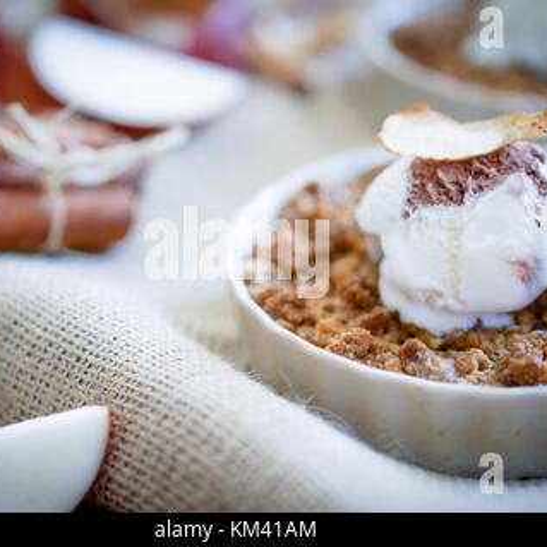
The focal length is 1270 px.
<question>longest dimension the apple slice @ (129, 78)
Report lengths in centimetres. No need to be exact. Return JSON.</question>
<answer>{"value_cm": 8}</answer>
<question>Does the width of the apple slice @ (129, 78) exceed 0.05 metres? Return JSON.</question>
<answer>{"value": false}</answer>
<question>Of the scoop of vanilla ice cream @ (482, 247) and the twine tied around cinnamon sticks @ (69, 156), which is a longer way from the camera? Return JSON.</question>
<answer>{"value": "twine tied around cinnamon sticks"}</answer>
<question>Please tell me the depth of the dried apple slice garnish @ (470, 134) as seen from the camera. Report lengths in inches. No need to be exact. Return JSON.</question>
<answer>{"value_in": 13}</answer>
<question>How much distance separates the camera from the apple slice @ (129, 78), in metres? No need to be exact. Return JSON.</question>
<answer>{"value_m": 0.48}</answer>
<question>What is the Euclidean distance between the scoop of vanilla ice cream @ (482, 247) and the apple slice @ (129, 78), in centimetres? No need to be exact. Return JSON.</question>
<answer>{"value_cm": 22}</answer>
